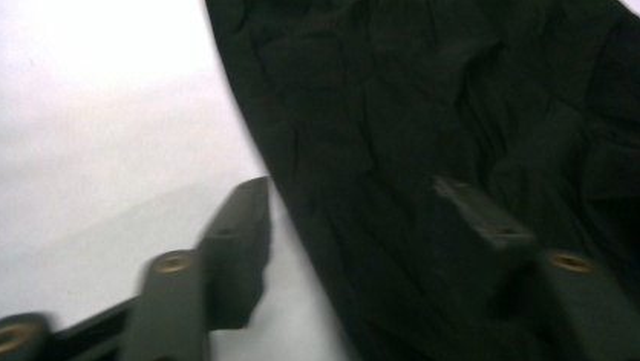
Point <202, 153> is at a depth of 5 inches.
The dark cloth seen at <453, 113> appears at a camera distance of 7 inches.
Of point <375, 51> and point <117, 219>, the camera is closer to point <117, 219>.
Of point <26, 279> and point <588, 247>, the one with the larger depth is point <588, 247>.
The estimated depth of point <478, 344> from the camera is 4 inches.
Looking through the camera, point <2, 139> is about 4 inches away.
